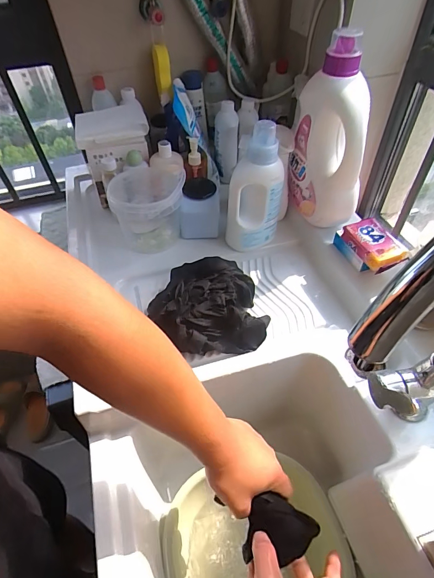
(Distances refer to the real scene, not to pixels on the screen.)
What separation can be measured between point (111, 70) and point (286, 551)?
3.354 ft

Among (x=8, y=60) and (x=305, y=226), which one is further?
(x=8, y=60)

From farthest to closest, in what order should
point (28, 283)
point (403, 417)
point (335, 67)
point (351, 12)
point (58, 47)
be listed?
point (58, 47) > point (351, 12) > point (335, 67) > point (403, 417) > point (28, 283)

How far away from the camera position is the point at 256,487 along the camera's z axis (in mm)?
423

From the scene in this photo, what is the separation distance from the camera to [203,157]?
815 millimetres

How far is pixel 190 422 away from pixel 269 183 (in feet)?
1.44

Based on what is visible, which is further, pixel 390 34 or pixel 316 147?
pixel 390 34

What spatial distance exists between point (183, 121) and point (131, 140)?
0.12 m

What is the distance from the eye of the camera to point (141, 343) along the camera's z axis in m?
0.30

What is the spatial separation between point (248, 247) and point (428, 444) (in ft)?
1.50

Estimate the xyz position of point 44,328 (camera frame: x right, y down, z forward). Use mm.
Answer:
(-130, 30, 254)

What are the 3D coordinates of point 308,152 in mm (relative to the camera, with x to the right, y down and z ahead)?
(172, -257, 635)

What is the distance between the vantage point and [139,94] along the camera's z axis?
0.91 meters

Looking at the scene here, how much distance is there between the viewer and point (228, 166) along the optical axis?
863 mm

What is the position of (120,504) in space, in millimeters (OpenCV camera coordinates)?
(-135, 304, 475)

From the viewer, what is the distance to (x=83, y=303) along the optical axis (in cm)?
26.5

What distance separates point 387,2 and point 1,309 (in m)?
0.85

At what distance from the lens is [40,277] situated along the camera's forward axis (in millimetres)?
244

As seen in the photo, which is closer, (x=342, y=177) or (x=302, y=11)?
(x=342, y=177)

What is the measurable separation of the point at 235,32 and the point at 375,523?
3.289 ft

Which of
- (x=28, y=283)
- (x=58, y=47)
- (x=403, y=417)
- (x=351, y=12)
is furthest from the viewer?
(x=58, y=47)

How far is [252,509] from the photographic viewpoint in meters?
0.43

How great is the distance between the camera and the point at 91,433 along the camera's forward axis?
527 mm
